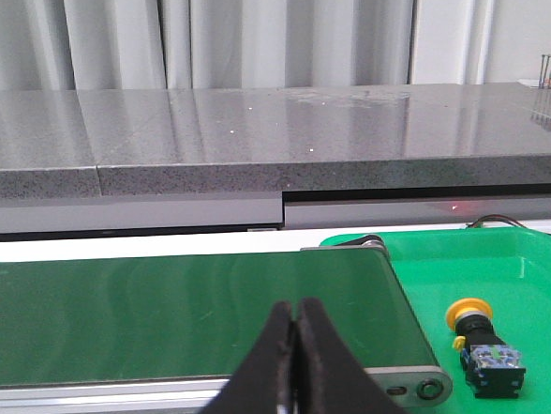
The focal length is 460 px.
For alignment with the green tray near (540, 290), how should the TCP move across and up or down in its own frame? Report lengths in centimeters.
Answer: right: 24 centimeters, then down: 17 centimeters
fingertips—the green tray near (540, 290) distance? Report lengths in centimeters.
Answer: 43 centimeters
